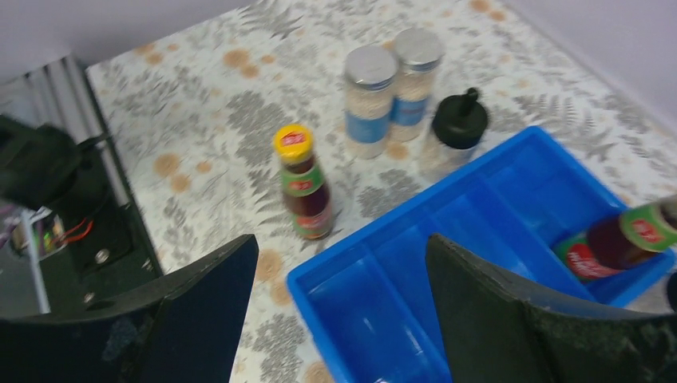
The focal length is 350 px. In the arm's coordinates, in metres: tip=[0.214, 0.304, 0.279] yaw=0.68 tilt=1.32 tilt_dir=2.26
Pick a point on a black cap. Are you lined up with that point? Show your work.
Black cap: at (461, 116)
Spot straight below the gripper: (349, 315)
Offset right in the image ≈ 0.128 m
Offset up in the image ≈ 0.198 m
Image right, in the arm's axes = (cos(yaw), sin(yaw)) = (cos(0.68), sin(0.68)) = (0.778, 0.629)
Image up, in the arm's axes = (-sin(yaw), cos(yaw)) = (-0.629, 0.778)
Move = offset right · image right + offset up · image up = 0.128 · (0.778, 0.629) + 0.198 · (-0.629, 0.778) = (-0.025, 0.235) m
New position = tip + move = (0.214, 0.304) + (-0.025, 0.235) = (0.189, 0.539) m
Length of the move = √((-0.025)² + 0.235²) = 0.236 m
Lined up (within 0.02 m)? 0.236 ≥ 0.02, so no
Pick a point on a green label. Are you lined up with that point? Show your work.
Green label: at (302, 185)
Spot straight below the gripper: (349, 315)
Offset right in the image ≈ -0.041 m
Offset up in the image ≈ 0.097 m
Image right, in the arm's axes = (cos(yaw), sin(yaw)) = (cos(0.68), sin(0.68)) = (0.778, 0.629)
Image up, in the arm's axes = (-sin(yaw), cos(yaw)) = (-0.629, 0.778)
Move = offset right · image right + offset up · image up = -0.041 · (0.778, 0.629) + 0.097 · (-0.629, 0.778) = (-0.093, 0.050) m
New position = tip + move = (0.214, 0.304) + (-0.093, 0.050) = (0.121, 0.354) m
Length of the move = √((-0.093)² + 0.050²) = 0.106 m
Lined up (within 0.02 m)? 0.106 ≥ 0.02, so no
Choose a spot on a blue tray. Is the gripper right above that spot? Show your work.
Blue tray: at (523, 197)
Spot straight below the gripper: (349, 315)
Offset right in the image ≈ 0.233 m
Offset up in the image ≈ 0.148 m
Image right, in the arm's axes = (cos(yaw), sin(yaw)) = (cos(0.68), sin(0.68)) = (0.778, 0.629)
Image up, in the arm's axes = (-sin(yaw), cos(yaw)) = (-0.629, 0.778)
Move = offset right · image right + offset up · image up = 0.233 · (0.778, 0.629) + 0.148 · (-0.629, 0.778) = (0.088, 0.262) m
New position = tip + move = (0.214, 0.304) + (0.088, 0.262) = (0.302, 0.566) m
Length of the move = √(0.088² + 0.262²) = 0.276 m
Lined up (within 0.02 m)? 0.276 ≥ 0.02, so no
